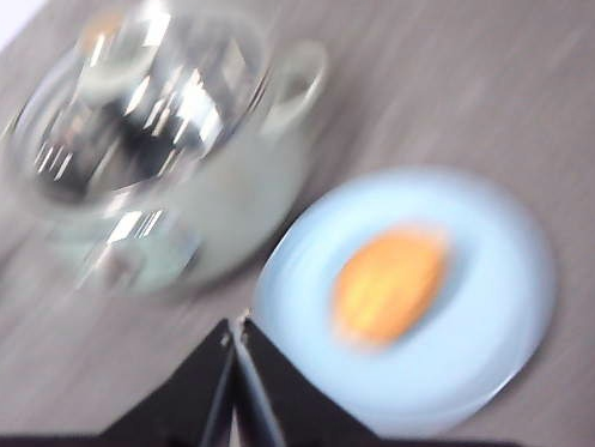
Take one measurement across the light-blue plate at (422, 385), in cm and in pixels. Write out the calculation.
Real size ≈ 19.7 cm
Edges: (321, 199), (504, 383)
Size in pixels = sqrt((504 - 321)^2 + (383 - 199)^2) = 260 px
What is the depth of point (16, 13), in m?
1.141
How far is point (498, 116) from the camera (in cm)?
48.1
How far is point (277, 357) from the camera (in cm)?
10.6
